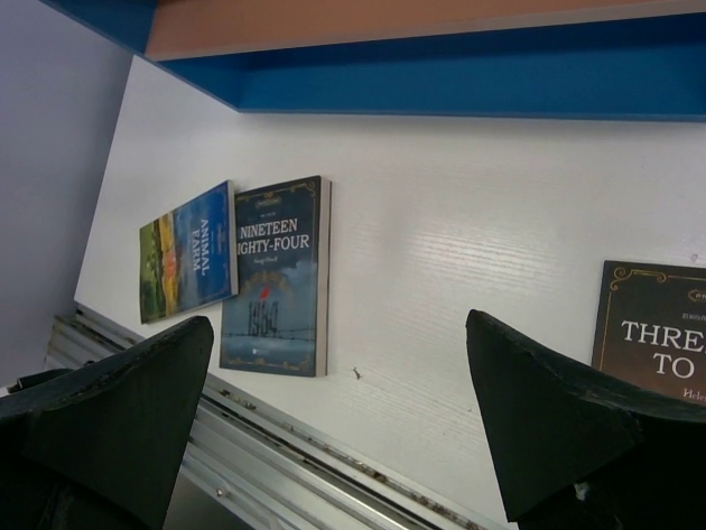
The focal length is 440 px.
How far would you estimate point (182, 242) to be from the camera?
0.584m

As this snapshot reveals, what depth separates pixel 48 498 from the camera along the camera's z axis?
0.228 ft

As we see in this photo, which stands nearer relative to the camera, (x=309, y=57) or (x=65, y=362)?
(x=309, y=57)

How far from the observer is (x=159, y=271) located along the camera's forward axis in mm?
603

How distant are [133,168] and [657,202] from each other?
684 mm

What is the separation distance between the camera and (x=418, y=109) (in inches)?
16.91

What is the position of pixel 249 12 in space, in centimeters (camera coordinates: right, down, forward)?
(-8.9, -21.7, 37.9)

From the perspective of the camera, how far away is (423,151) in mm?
430

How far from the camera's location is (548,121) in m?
0.373

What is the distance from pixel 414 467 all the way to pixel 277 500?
168 mm

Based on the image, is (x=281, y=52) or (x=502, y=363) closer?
(x=502, y=363)

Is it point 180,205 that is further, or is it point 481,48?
point 180,205

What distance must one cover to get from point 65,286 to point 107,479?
801 millimetres

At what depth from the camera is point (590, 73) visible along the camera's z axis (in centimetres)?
35.1

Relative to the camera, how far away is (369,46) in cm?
46.9

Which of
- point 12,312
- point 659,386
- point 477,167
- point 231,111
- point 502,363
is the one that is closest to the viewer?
point 502,363

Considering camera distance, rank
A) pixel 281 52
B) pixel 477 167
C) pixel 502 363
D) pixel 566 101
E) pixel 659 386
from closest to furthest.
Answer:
1. pixel 502 363
2. pixel 659 386
3. pixel 566 101
4. pixel 477 167
5. pixel 281 52

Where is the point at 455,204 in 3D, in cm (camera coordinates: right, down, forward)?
(9.4, -5.5, 40.5)

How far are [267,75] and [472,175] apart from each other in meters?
0.298

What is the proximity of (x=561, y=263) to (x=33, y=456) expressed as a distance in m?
0.358

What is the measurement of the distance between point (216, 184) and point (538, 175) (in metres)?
0.395

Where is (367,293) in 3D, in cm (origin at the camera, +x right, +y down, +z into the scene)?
(1.4, 2.8, 44.1)

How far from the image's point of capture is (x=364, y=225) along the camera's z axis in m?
0.452
